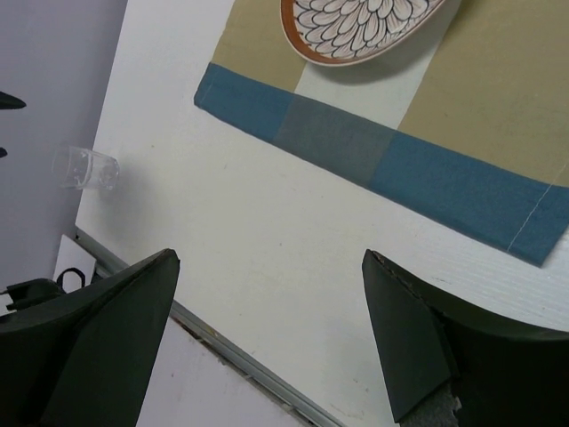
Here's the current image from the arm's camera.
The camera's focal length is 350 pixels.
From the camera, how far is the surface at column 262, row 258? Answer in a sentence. Measured from the camera, the surface at column 262, row 258 is 0.404 m away.
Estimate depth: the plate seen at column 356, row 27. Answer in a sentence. Measured from the camera, the plate seen at column 356, row 27 is 0.354 m away.
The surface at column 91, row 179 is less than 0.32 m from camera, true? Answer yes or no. No
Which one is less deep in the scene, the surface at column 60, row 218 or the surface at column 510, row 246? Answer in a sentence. Between the surface at column 60, row 218 and the surface at column 510, row 246, the one closer to the camera is the surface at column 510, row 246.
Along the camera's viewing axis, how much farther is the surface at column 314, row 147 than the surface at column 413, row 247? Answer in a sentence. Along the optical axis, the surface at column 314, row 147 is offset behind the surface at column 413, row 247 by 0.076 m.
